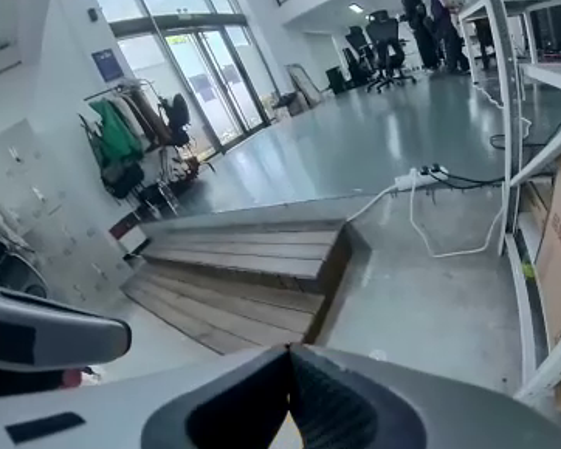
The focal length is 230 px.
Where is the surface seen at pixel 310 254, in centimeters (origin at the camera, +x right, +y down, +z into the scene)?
(11.9, 11.9, 90.9)

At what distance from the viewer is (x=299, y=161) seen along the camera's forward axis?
1.679 m

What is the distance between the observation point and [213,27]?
3810 millimetres

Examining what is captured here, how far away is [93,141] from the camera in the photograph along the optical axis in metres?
2.095

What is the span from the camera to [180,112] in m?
2.771

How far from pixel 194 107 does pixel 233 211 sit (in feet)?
10.224

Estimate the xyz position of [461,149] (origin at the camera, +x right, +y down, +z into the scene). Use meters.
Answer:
(0.824, -0.352, 0.888)

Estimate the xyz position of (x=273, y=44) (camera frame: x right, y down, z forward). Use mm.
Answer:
(-191, -4288, 4805)

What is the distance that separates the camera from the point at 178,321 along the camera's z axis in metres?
1.079

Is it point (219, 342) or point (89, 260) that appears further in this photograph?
point (89, 260)

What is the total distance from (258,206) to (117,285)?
6.287ft

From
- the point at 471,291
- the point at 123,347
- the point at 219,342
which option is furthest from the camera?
the point at 219,342

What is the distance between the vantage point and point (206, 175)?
9.485 ft

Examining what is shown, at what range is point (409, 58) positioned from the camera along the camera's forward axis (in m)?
3.717

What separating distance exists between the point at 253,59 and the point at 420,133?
4.904m

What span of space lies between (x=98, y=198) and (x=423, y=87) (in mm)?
3954

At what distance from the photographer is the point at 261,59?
484.5 cm

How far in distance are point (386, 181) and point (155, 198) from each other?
2.447m

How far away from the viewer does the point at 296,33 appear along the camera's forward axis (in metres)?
5.467

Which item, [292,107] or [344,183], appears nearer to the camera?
[344,183]

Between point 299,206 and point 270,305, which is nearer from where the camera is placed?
point 270,305

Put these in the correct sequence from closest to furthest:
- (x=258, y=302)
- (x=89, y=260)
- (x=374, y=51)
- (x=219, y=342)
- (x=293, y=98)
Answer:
1. (x=219, y=342)
2. (x=258, y=302)
3. (x=89, y=260)
4. (x=374, y=51)
5. (x=293, y=98)

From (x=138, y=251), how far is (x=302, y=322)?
8.157 feet
